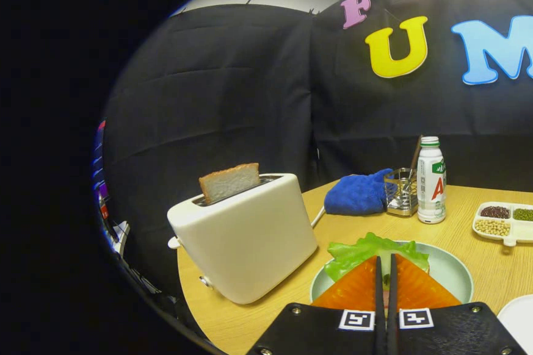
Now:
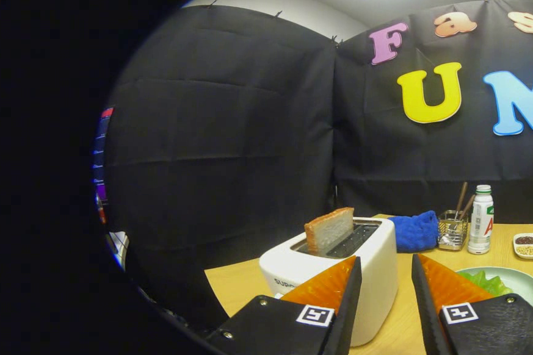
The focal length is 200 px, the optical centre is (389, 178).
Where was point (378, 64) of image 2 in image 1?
[349, 28]
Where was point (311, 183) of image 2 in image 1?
[289, 148]
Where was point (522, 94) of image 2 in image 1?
[495, 42]
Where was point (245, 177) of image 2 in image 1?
[225, 150]
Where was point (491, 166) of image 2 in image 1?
[462, 119]
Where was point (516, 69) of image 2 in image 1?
[489, 19]
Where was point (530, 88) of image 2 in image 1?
[504, 35]
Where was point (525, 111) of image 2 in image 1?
[500, 59]
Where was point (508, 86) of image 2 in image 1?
[478, 34]
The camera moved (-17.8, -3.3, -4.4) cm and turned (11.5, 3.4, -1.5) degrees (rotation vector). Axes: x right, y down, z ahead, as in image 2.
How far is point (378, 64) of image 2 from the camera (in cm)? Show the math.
Same point in image 1: (349, 28)
Lens distortion: too large to triangulate
Estimated depth: about 93.3 cm
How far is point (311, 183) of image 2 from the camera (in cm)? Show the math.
Same point in image 1: (289, 148)
Lens distortion: too large to triangulate
Estimated depth: about 100.4 cm
